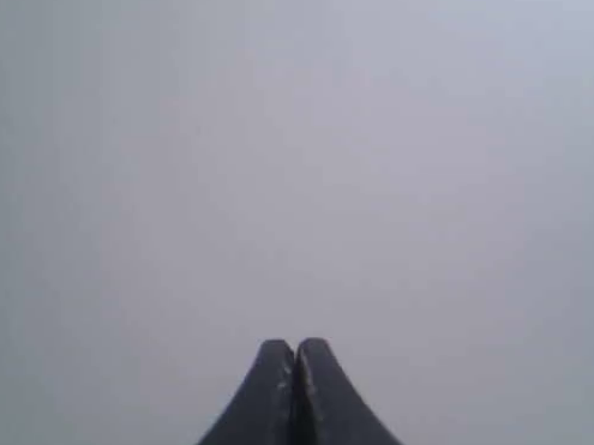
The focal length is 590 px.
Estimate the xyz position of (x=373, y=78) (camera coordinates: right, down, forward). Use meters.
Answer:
(0.067, -0.126, 0.517)

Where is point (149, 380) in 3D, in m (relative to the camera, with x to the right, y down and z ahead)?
(-0.130, 0.139, 0.522)

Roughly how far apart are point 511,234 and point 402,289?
0.362 ft

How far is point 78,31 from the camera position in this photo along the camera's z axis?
0.498 metres

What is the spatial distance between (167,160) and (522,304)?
13.53 inches

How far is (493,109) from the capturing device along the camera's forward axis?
0.528 meters

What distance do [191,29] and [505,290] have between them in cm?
36.1

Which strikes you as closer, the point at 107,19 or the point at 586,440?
the point at 107,19

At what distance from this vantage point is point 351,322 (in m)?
0.533

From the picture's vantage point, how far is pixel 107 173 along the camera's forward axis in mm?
509

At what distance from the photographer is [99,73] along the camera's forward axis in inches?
19.75

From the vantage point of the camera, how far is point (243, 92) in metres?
0.509

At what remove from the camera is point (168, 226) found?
20.30 inches

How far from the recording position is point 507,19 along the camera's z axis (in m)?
0.522

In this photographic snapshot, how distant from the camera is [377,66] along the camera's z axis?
1.694ft

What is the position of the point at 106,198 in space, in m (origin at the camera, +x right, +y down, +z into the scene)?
(-0.165, -0.021, 0.510)

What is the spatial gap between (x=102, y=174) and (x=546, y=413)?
453 mm

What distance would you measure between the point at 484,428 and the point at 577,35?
362 mm

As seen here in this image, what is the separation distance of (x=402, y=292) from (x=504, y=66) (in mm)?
219
